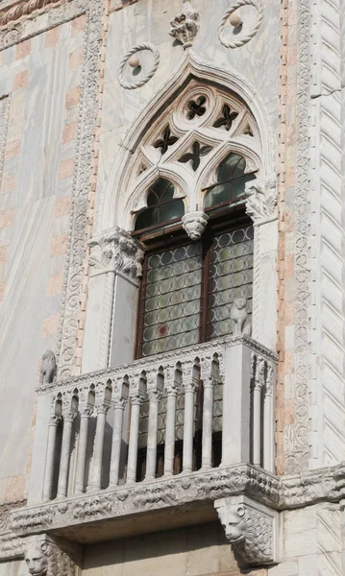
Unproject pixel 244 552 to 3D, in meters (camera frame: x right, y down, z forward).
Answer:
(0.55, 2.03, 9.94)

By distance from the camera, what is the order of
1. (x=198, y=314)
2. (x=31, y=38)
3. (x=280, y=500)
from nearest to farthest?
(x=280, y=500) < (x=198, y=314) < (x=31, y=38)

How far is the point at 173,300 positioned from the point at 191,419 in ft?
6.73

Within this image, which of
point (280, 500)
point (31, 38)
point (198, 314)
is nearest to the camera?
point (280, 500)

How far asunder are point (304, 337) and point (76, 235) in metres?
3.02

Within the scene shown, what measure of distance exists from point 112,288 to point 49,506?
2367 millimetres

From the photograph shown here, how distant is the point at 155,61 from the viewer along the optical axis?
1299cm

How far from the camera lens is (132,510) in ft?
33.7

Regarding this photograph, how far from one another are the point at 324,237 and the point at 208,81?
8.16 feet

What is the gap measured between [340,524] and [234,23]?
517 cm

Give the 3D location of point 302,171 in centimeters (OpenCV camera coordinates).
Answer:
(114, -103, 1139)

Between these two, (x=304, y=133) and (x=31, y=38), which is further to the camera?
(x=31, y=38)

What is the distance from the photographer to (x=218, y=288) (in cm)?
1189

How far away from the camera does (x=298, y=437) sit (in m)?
10.3

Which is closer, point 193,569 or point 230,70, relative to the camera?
point 193,569

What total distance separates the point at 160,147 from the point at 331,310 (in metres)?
3.06

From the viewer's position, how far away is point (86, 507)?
34.4ft

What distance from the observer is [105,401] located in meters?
10.9

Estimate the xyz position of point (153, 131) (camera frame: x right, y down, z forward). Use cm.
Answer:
(-19, -156, 1281)

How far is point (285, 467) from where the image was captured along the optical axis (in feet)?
33.7

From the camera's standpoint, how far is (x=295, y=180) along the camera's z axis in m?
11.4

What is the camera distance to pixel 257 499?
9.91m

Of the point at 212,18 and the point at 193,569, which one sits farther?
the point at 212,18
